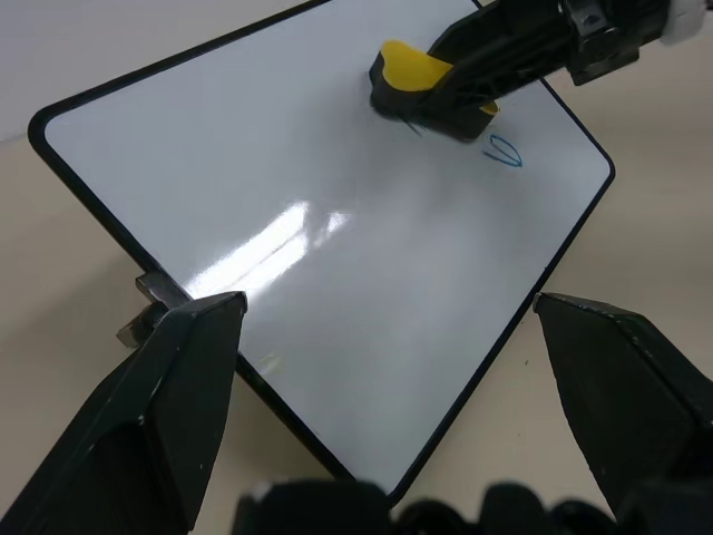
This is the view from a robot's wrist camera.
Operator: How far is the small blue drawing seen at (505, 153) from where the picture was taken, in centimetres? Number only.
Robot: 25.1
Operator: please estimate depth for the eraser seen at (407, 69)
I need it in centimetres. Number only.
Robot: 20.9
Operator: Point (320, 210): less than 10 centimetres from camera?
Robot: No
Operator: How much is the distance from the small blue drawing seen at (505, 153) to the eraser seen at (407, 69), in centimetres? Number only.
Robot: 8.0
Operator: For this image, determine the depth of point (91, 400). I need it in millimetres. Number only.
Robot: 63
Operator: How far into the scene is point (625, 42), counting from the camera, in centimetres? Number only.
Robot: 18.4
